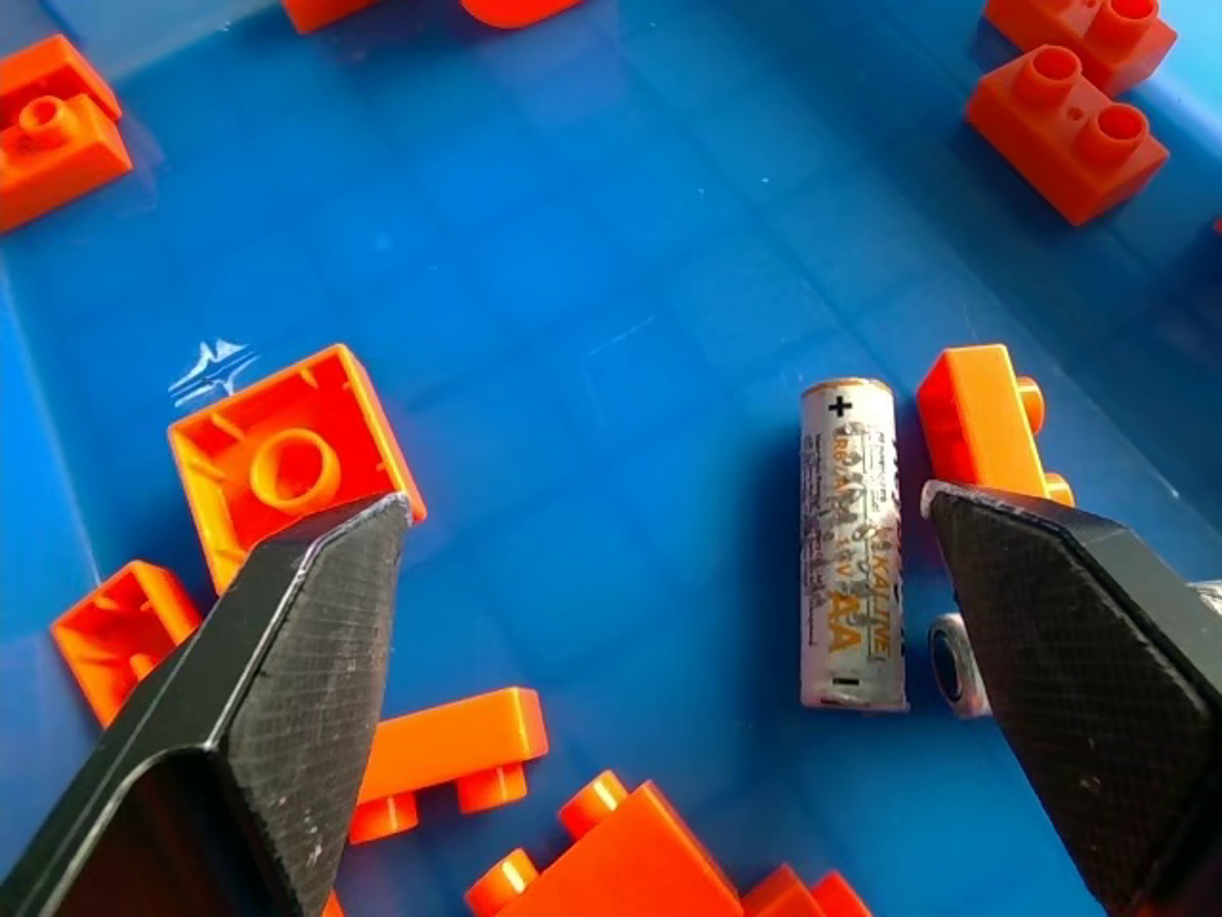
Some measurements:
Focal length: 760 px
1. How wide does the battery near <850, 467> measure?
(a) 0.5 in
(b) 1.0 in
(a)
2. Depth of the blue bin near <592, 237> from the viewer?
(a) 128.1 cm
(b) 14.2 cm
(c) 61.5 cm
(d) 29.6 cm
(b)
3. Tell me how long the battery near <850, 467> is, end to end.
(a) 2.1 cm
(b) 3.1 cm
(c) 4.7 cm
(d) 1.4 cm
(c)
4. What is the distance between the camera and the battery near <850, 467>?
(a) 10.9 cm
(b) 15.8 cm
(a)
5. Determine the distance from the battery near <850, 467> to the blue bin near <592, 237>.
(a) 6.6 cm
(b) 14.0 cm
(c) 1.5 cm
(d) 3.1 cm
(a)
